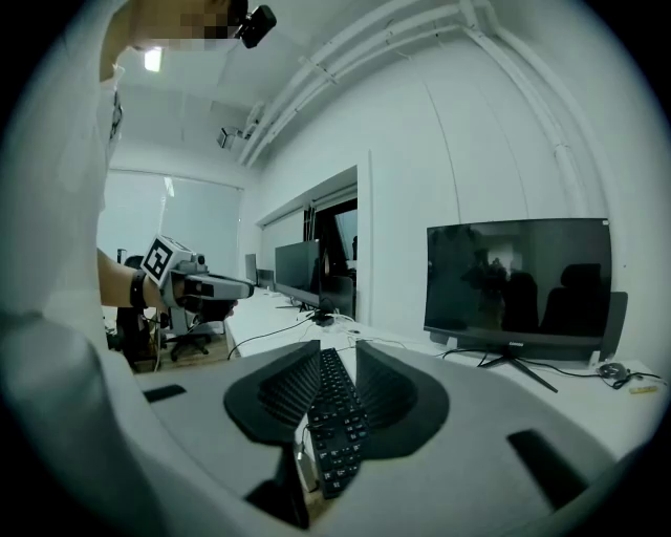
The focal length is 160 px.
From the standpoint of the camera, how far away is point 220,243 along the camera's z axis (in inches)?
83.81

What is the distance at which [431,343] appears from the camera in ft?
1.895

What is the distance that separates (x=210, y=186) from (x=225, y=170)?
0.372 meters

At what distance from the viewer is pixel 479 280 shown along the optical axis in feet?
1.248

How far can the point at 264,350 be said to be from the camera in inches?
20.90

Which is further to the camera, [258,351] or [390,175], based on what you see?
[390,175]

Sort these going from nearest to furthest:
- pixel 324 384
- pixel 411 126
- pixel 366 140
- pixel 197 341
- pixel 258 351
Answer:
pixel 324 384
pixel 258 351
pixel 411 126
pixel 366 140
pixel 197 341

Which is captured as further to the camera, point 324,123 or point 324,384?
point 324,123

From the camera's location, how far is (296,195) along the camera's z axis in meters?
1.514

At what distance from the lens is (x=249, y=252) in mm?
2409

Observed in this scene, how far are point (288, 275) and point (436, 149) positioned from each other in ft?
3.828

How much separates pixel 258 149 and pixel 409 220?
2.383 meters

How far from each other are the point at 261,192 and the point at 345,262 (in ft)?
6.618

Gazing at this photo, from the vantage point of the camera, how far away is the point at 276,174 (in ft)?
6.391

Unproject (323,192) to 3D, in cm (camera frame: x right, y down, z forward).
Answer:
(-13.6, -66.9, 138.7)

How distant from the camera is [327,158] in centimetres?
119.6

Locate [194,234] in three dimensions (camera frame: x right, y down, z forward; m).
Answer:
(-2.128, -0.449, 1.853)

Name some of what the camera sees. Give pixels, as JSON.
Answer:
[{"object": "keyboard", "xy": [333, 414]}]
